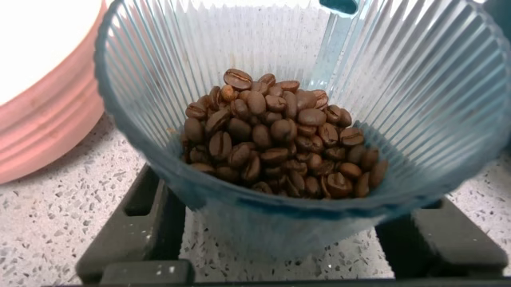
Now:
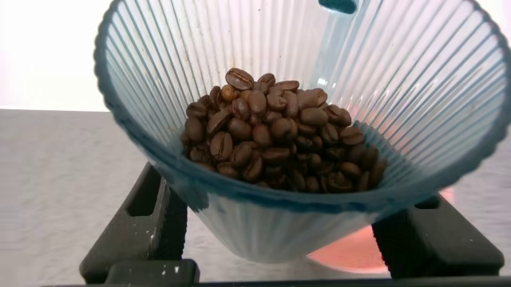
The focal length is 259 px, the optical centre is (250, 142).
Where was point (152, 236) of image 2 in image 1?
on the gripper
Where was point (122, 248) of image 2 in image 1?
on the gripper
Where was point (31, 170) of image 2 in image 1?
out of view
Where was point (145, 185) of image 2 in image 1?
on the gripper
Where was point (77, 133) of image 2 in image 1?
out of view
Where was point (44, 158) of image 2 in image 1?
out of view
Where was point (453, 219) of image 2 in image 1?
on the gripper
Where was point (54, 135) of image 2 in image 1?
out of view
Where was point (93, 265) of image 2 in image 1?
on the gripper
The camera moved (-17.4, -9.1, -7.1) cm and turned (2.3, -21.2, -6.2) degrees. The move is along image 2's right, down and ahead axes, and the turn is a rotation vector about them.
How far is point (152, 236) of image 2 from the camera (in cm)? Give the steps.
Match in image 1: it moves with the camera, so can't triangulate
Depth by eye ≈ 7.2 cm
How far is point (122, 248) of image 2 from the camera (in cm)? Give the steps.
Match in image 1: it moves with the camera, so can't triangulate
Depth by eye ≈ 6.9 cm
